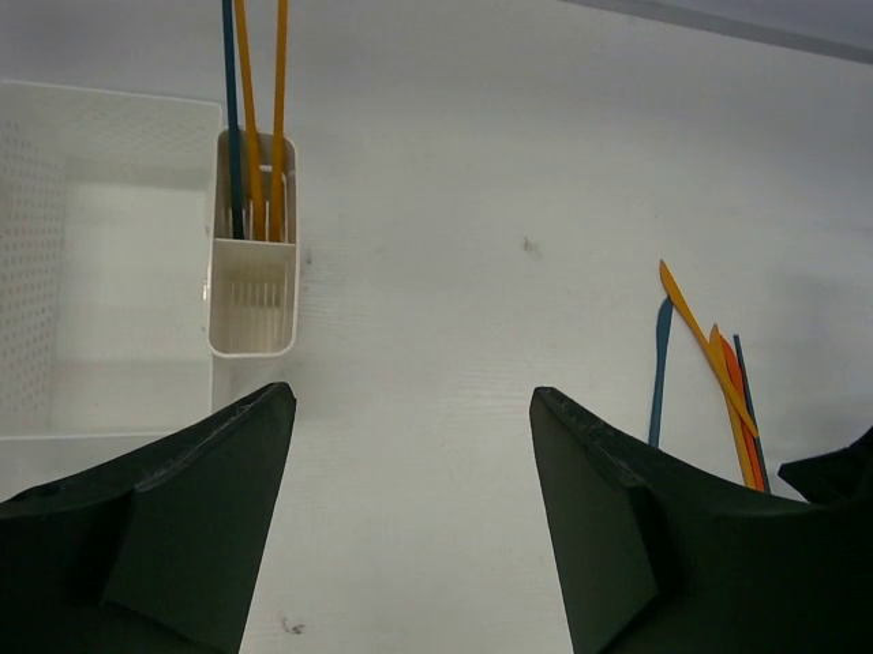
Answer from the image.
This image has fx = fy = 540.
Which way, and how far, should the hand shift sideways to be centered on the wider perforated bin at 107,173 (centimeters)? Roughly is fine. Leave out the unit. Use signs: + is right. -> -23
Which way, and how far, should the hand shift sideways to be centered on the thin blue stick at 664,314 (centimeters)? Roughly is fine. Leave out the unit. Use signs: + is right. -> 22
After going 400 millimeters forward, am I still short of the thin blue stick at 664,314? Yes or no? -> no
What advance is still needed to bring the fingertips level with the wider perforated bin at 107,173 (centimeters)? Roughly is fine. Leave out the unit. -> 26
